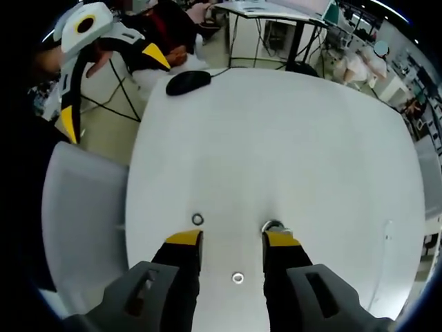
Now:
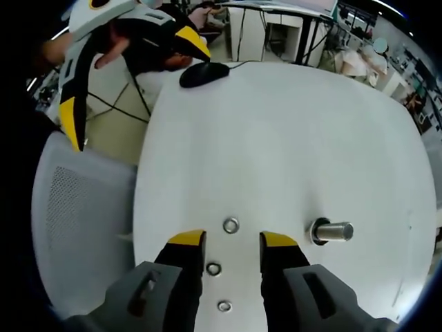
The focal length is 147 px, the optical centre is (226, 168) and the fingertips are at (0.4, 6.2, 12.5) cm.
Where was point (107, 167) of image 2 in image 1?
[103, 168]
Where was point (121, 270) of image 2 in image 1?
[113, 253]
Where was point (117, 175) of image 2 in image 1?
[111, 174]
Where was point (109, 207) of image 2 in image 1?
[105, 202]
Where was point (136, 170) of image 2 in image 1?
[128, 170]
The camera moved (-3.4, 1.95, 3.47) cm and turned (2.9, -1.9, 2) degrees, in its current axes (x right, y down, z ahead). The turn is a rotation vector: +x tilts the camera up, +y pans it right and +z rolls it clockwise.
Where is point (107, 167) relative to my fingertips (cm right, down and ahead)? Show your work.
In image 1: (103, 168)
Lens distortion: too large to triangulate
Depth by eye ≈ 17.0 cm
Right of the camera ≈ -18.1 cm
Down from the camera ≈ -0.3 cm
Offset = (right, down, depth) - fingertips = (-18.1, -0.3, 17.0) - (0.4, 6.2, 12.5) = (-18.5, -6.5, 4.5) cm
Between the fingers? no
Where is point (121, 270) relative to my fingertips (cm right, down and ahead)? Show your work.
In image 1: (113, 253)
Lens distortion: too large to triangulate
Depth by eye ≈ 14.0 cm
Right of the camera ≈ -16.2 cm
Down from the camera ≈ 15.7 cm
Offset = (right, down, depth) - fingertips = (-16.2, 15.7, 14.0) - (0.4, 6.2, 12.5) = (-16.6, 9.5, 1.5) cm
Between the fingers? no
